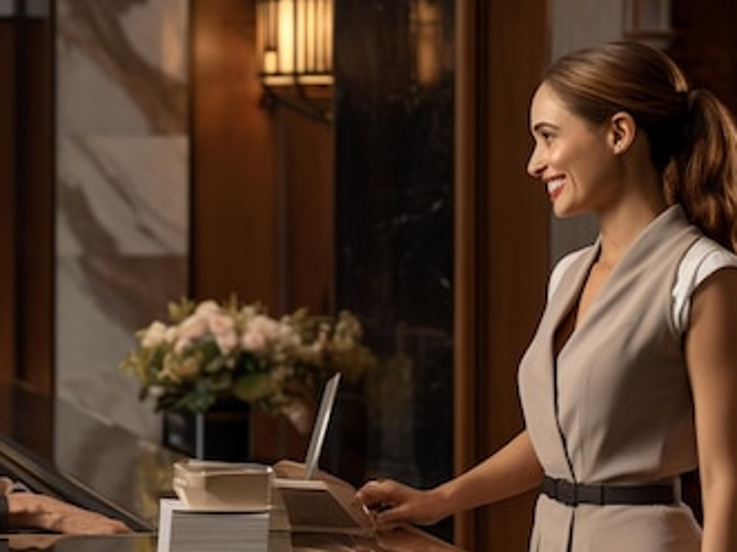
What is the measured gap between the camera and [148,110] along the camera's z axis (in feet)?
30.4

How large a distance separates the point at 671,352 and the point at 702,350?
69 mm

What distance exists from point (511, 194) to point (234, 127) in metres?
4.14

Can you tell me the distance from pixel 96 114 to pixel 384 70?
11.7ft

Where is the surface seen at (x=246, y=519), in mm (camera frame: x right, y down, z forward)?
(-158, 315, 2813)

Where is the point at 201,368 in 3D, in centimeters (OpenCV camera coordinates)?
(-50, 28, 659)

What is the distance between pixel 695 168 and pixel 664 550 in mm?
524

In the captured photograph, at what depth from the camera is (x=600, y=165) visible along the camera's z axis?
3042 mm

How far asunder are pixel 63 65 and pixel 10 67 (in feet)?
3.30

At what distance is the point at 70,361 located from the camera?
9.30 metres

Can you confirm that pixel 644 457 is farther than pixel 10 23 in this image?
No

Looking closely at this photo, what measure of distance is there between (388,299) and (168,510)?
3.21 m

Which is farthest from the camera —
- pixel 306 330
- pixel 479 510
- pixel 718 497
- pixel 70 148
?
pixel 70 148

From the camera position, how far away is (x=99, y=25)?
9.24 m

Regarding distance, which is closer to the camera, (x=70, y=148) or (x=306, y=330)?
(x=306, y=330)

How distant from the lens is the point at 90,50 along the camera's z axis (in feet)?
30.3

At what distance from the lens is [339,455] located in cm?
655

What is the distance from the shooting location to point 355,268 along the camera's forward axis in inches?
249

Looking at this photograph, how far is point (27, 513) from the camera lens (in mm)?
3122

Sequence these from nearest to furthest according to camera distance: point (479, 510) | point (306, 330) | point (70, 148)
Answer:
point (479, 510) → point (306, 330) → point (70, 148)

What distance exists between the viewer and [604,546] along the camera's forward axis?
2976 mm

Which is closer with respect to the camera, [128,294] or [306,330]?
[306,330]

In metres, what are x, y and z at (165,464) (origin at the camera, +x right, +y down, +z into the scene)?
(-0.48, 0.44, 5.11)
